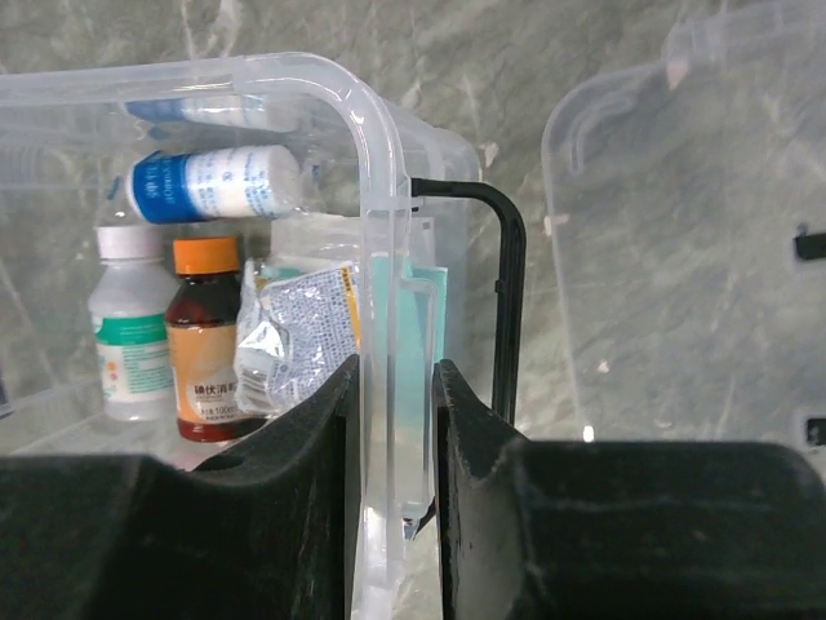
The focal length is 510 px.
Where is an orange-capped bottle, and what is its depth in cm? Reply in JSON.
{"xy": [201, 313], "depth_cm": 23.1}
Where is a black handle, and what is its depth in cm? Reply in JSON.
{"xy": [483, 190], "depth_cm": 15.7}
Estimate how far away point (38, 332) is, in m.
0.331
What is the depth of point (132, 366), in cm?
24.8
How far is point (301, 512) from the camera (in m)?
0.071
